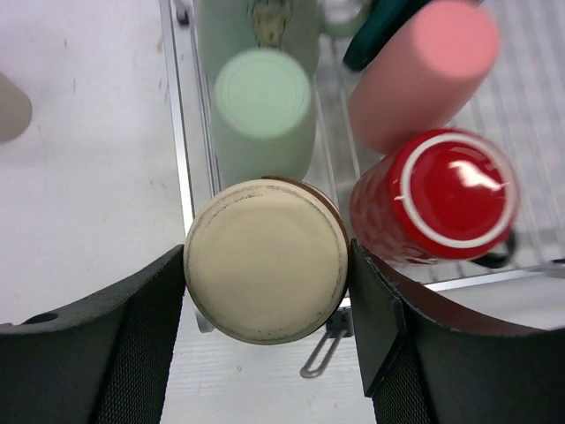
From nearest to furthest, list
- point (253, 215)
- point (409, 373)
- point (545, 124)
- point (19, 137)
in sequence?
point (409, 373) → point (253, 215) → point (19, 137) → point (545, 124)

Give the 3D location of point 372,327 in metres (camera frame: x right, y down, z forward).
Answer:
(0.027, 0.035, 0.107)

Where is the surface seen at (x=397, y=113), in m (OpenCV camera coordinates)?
(0.075, -0.069, 0.235)

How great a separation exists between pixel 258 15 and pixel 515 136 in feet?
0.95

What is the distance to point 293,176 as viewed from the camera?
8.68 inches

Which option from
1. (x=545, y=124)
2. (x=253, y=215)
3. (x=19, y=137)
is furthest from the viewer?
(x=545, y=124)

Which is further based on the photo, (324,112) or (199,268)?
(324,112)

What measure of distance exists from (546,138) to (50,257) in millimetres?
498

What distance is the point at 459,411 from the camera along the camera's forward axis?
0.201 feet

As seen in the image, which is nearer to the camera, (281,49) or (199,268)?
(199,268)

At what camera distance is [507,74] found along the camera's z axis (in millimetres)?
358

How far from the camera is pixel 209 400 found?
11.82 inches

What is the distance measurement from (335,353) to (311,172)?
0.555 feet

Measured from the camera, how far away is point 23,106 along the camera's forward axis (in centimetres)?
31.7

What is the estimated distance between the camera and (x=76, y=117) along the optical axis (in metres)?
0.33

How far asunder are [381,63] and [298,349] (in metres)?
0.24

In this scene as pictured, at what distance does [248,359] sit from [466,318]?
0.27m

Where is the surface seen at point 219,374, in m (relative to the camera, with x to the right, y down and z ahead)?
(-0.061, 0.142, 0.304)

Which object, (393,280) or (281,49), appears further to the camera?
(281,49)

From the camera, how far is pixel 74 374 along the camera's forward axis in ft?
0.21

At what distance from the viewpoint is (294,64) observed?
0.605ft

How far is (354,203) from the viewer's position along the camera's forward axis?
0.889ft

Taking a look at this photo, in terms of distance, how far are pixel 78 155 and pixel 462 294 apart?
1.277 ft
